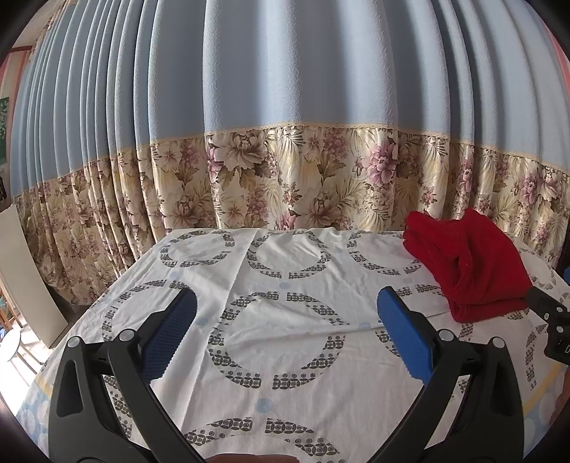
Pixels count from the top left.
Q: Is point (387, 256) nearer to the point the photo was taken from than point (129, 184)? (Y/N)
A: Y
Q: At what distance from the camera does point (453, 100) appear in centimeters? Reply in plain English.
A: The z-distance from the camera to point (453, 100) is 41.4 cm.
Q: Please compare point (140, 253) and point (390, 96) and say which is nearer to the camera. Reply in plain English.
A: Between point (140, 253) and point (390, 96), the one closer to the camera is point (390, 96).
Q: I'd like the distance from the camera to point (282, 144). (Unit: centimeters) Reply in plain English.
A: Point (282, 144) lies at roughly 53.6 cm from the camera.
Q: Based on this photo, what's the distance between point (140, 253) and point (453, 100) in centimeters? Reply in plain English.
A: The 3D distance between point (140, 253) and point (453, 100) comes to 120.4 cm.
